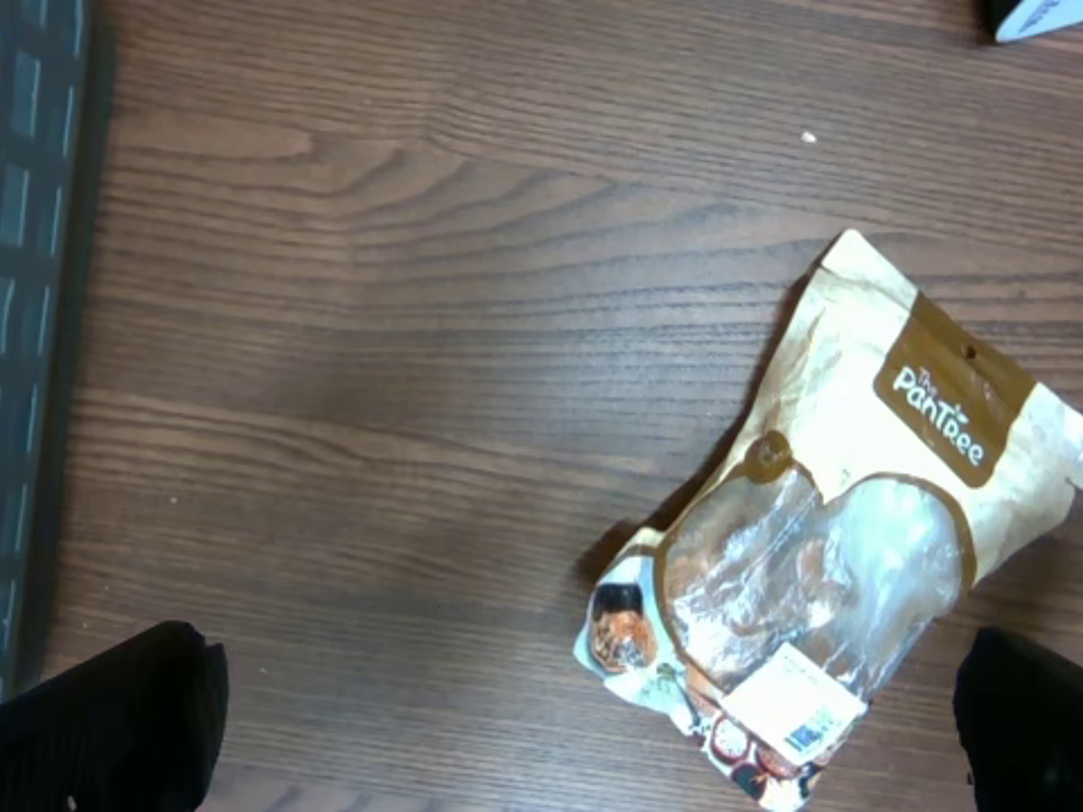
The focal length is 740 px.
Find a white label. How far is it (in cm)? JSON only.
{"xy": [797, 709], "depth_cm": 30.4}
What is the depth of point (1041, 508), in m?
0.330
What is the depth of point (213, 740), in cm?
9.6
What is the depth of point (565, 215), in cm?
32.6
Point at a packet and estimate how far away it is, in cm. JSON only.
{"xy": [912, 459], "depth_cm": 30.8}
